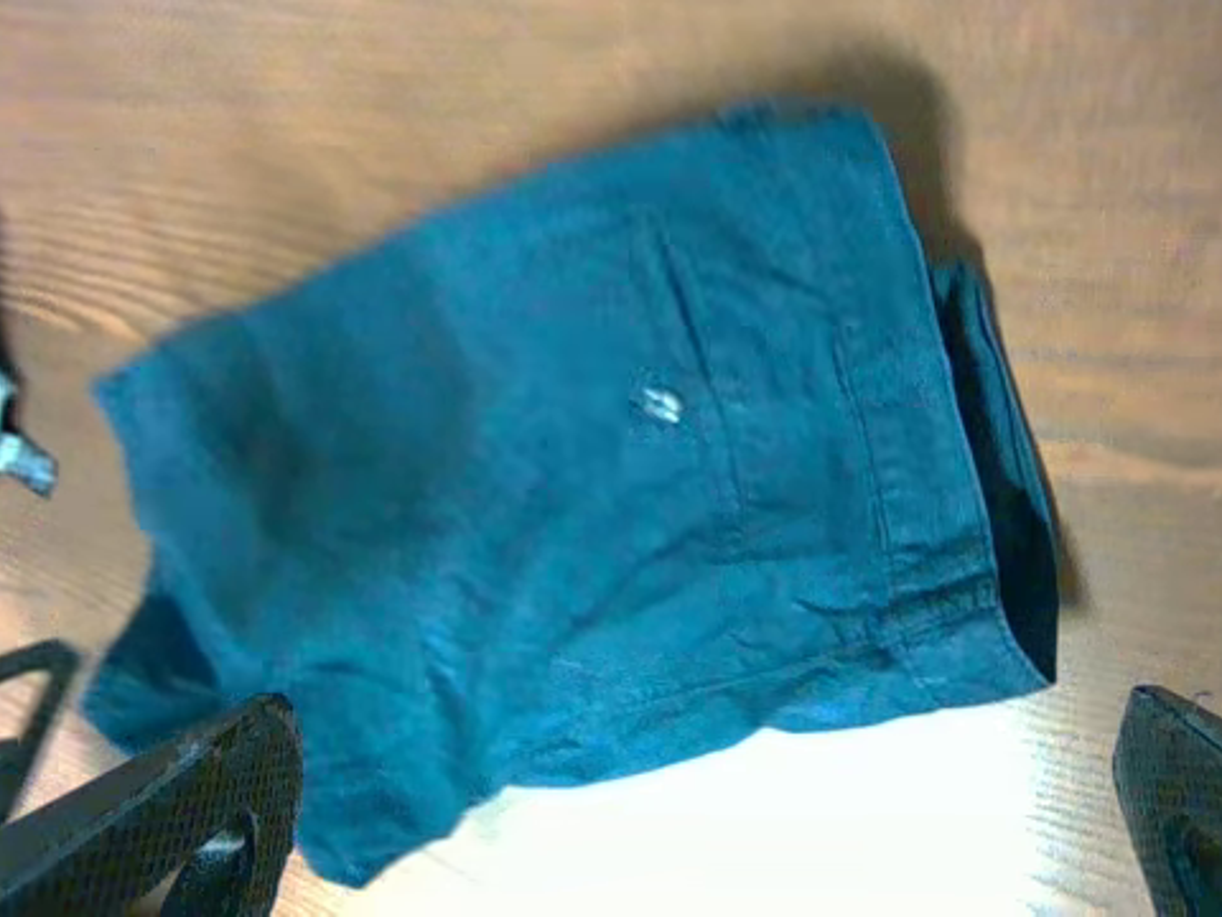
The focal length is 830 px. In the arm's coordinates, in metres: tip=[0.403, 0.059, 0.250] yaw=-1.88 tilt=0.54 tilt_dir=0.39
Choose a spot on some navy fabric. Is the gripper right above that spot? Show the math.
Navy fabric: pixel (589, 485)
Going straight down, the gripper lands at: (926, 535)
Gap right in the image: about -0.144 m
Gap up in the image: about 0.015 m
Image right, in the arm's axes = (cos(yaw), sin(yaw)) = (cos(-1.88), sin(-1.88)) = (-0.304, -0.953)
Image up, in the arm's axes = (-sin(yaw), cos(yaw)) = (0.953, -0.304)
Move = gap right * image right + gap up * image up = -0.144 * (-0.304, -0.953) + 0.015 * (0.953, -0.304) = (0.058, 0.133) m
Target = tip + move = (0.403, 0.059) + (0.058, 0.133) = (0.461, 0.192) m
Distance to move = sqrt(0.058^2 + 0.133^2) = 0.145 m
Lined up (within 0.02 m)? 0.145 >= 0.02, so no
